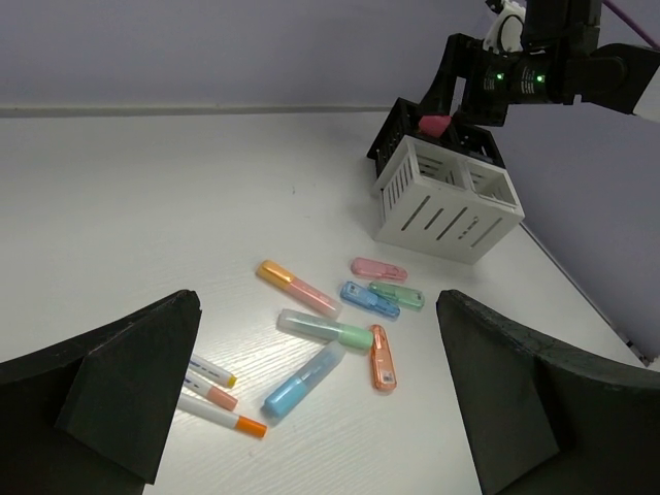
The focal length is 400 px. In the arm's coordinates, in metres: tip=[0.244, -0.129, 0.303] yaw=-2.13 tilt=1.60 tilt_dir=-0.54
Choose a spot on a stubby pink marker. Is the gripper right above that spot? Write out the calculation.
Stubby pink marker: at (365, 268)
Going straight down, the gripper lands at: (210, 474)
Offset right in the picture ≈ 0.162 m
Offset up in the picture ≈ 0.276 m
Picture right, in the arm's axes = (cos(yaw), sin(yaw)) = (cos(-2.13), sin(-2.13)) = (-0.531, -0.848)
Picture up, in the arm's axes = (-sin(yaw), cos(yaw)) = (0.848, -0.531)
Move = offset right × picture right + offset up × picture up = 0.162 × (-0.531, -0.848) + 0.276 × (0.848, -0.531) = (0.148, -0.284) m
Target = tip + move = (0.244, -0.129) + (0.148, -0.284) = (0.392, -0.413) m
Distance to move = √(0.148² + (-0.284)²) = 0.320 m
Lined up (within 0.02 m)? 0.320 ≥ 0.02, so no
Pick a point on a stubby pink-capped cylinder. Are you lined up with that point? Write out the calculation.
Stubby pink-capped cylinder: at (269, 270)
Going straight down, the gripper lands at: (210, 474)
Offset right in the picture ≈ 0.026 m
Offset up in the picture ≈ 0.228 m
Picture right, in the arm's axes = (cos(yaw), sin(yaw)) = (cos(-2.13), sin(-2.13)) = (-0.531, -0.848)
Picture up, in the arm's axes = (-sin(yaw), cos(yaw)) = (0.848, -0.531)
Move = offset right × picture right + offset up × picture up = 0.026 × (-0.531, -0.848) + 0.228 × (0.848, -0.531) = (0.180, -0.143) m
Target = tip + move = (0.244, -0.129) + (0.180, -0.143) = (0.424, -0.272) m
Distance to move = √(0.180² + (-0.143)²) = 0.230 m
Lined up (within 0.02 m)? 0.230 ≥ 0.02, so no
